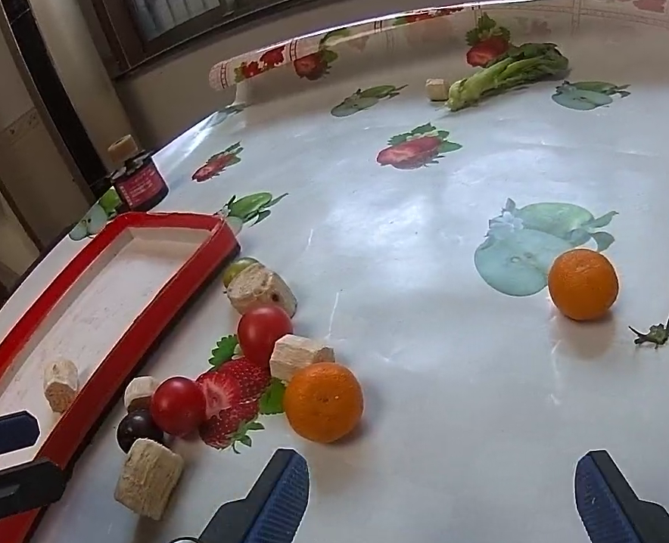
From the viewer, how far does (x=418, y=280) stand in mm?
266

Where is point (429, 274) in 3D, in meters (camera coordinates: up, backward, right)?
(-0.001, -0.266, 0.055)

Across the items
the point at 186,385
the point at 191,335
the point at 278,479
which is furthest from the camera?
the point at 191,335

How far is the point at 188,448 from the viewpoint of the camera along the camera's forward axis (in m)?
0.23

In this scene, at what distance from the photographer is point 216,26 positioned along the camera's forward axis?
63.01 inches

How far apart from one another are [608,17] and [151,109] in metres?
2.07

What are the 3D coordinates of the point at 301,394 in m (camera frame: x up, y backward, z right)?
(-0.052, -0.196, -0.015)

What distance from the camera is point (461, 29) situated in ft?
1.78

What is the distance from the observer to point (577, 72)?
17.59 inches

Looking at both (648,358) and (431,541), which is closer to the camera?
(431,541)

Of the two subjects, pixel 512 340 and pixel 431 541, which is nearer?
pixel 431 541

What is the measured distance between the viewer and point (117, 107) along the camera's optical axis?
1921mm

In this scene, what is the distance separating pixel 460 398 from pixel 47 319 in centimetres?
41.2

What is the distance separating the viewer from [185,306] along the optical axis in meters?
0.34

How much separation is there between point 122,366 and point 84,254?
0.22 meters

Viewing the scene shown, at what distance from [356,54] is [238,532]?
65.5cm

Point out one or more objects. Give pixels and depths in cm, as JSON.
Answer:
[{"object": "table", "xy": [465, 191], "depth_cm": 32.0}, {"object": "small stem", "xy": [658, 333], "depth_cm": 17.9}]

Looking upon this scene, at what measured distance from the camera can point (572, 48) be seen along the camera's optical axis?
47.3 centimetres
